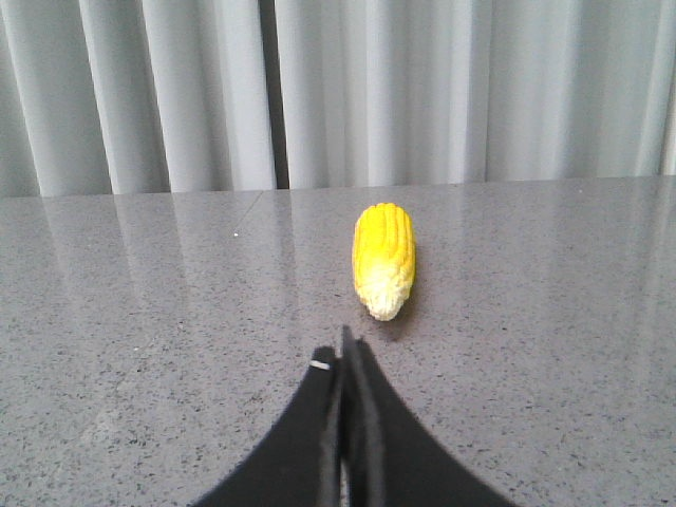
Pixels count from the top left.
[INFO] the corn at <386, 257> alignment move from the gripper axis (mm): 32 to the right, 69 down
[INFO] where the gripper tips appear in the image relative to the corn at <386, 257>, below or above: below
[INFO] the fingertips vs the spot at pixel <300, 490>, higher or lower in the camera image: higher
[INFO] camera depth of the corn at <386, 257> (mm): 368
